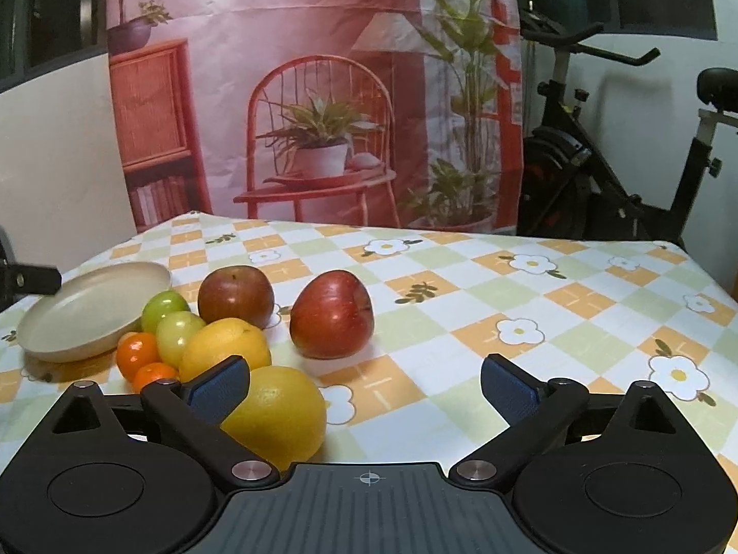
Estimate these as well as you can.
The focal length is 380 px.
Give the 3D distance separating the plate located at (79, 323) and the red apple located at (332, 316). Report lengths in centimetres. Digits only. 30.2
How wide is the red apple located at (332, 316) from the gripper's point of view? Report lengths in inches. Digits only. 2.3
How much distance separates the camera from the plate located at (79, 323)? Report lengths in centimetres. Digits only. 32.9
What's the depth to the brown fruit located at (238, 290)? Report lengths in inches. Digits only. 11.2
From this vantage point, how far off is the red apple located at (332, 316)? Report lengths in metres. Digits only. 0.249
